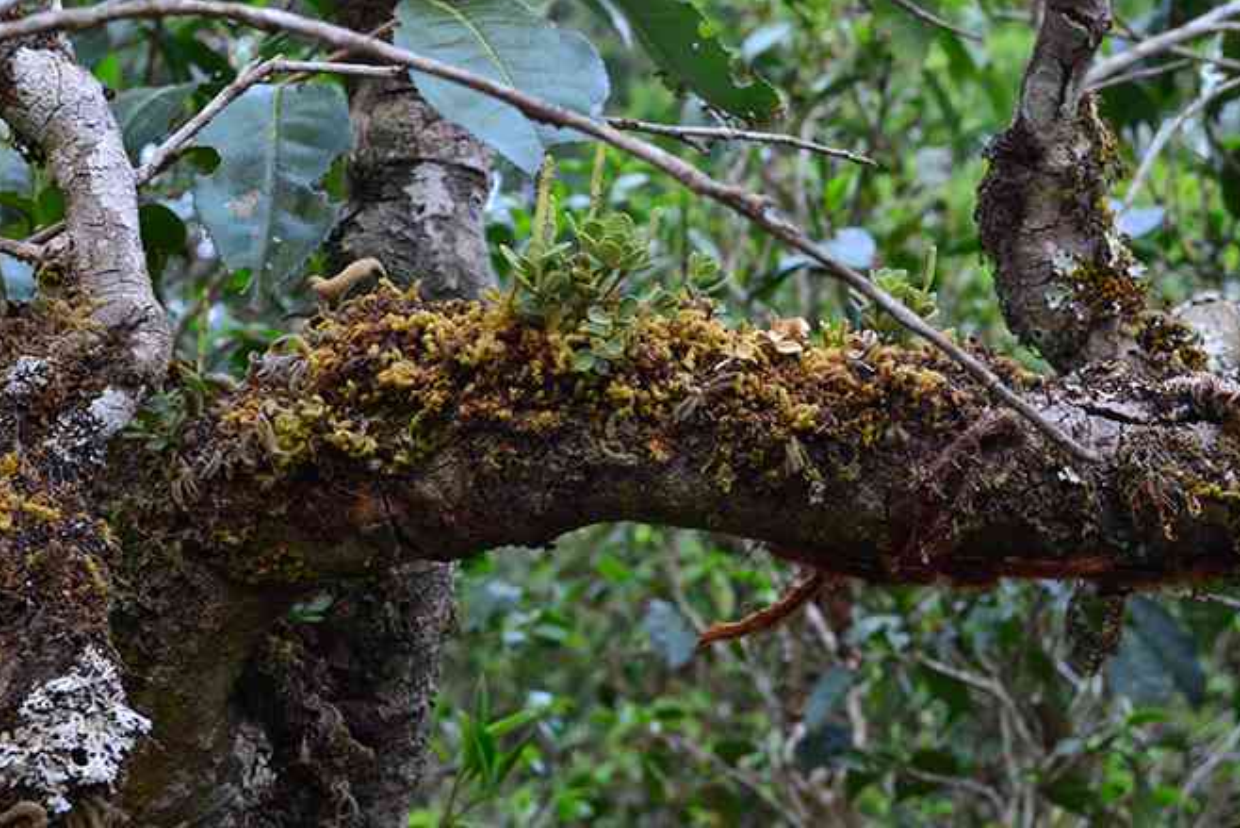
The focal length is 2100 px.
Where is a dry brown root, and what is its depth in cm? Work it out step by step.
Position in the image: (769, 612)
Edges: (698, 647), (841, 576)
Span in the image = sqrt((841 - 698)^2 + (647 - 576)^2) = 160 px
Real span: about 7.0 cm
Depth = focal length * real span / span in the image = 2100 * 7.0 / 160 = 91.9 cm
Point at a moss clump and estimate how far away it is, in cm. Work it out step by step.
Position in the image: (539, 393)
Edges: (228, 404), (980, 393)
Span in the image = sqrt((980 - 228)^2 + (404 - 393)^2) = 752 px
Real span: about 30.5 cm
Depth = focal length * real span / span in the image = 2100 * 30.5 / 752 = 85.2 cm
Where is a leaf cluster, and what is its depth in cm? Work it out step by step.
Position in the image: (594, 278)
Edges: (500, 248), (715, 295)
Span in the image = sqrt((715 - 500)^2 + (295 - 248)^2) = 220 px
Real span: about 8.8 cm
Depth = focal length * real span / span in the image = 2100 * 8.8 / 220 = 84.0 cm
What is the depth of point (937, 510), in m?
0.858
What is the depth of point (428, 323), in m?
0.867
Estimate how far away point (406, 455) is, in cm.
84.1
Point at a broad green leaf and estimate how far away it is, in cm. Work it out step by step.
Position in the image: (272, 178)
Edges: (257, 300), (298, 85)
Span in the image = sqrt((298 - 257)^2 + (300 - 85)^2) = 219 px
Real span: about 9.8 cm
Depth = focal length * real span / span in the image = 2100 * 9.8 / 219 = 94.0 cm
